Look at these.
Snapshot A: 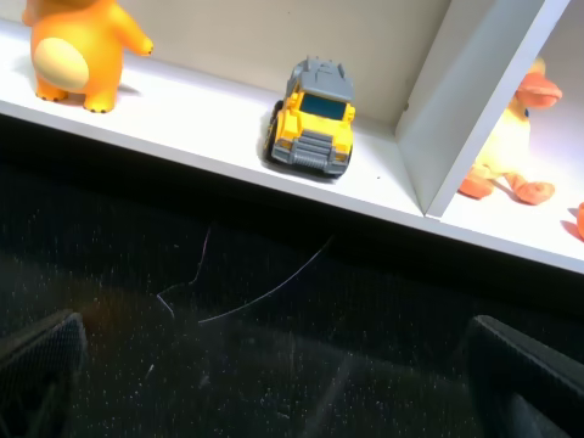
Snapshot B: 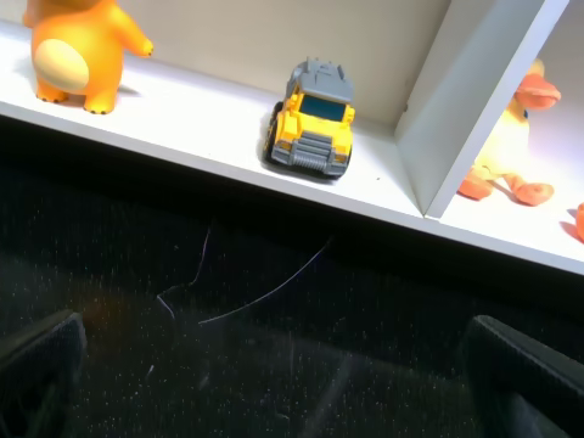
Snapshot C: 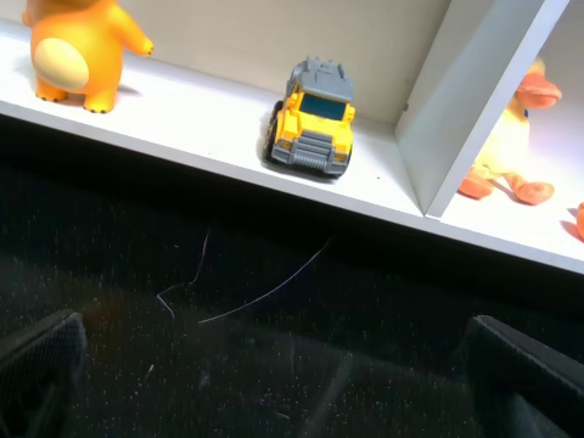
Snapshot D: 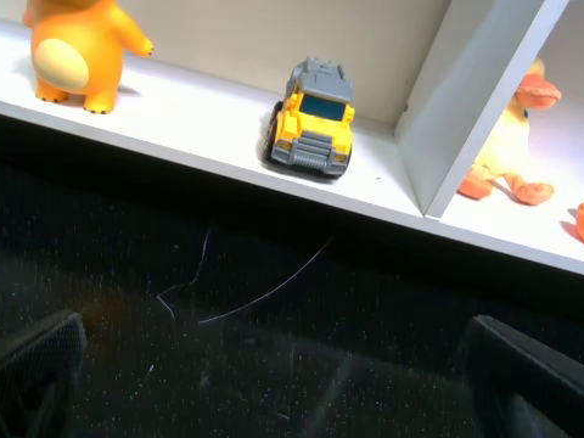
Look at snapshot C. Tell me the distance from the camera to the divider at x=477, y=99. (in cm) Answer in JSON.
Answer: {"answer_cm": 28.4}
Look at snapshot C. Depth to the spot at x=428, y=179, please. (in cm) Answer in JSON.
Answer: {"answer_cm": 32.4}
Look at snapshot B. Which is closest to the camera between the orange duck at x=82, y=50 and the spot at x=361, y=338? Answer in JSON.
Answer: {"answer": "orange duck at x=82, y=50"}
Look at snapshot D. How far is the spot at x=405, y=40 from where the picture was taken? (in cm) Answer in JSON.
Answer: {"answer_cm": 41.9}
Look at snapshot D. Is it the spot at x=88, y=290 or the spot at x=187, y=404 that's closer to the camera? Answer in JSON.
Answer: {"answer": "spot at x=187, y=404"}
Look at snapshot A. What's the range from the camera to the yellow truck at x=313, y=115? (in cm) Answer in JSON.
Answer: {"answer_cm": 28.5}
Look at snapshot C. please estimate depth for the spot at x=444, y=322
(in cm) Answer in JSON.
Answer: {"answer_cm": 36.2}
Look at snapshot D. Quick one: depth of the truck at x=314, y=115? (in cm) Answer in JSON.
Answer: {"answer_cm": 28.6}
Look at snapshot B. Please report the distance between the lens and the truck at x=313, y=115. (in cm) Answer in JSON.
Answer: {"answer_cm": 28.6}
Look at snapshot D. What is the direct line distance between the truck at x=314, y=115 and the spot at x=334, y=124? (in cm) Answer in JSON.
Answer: {"answer_cm": 1.5}
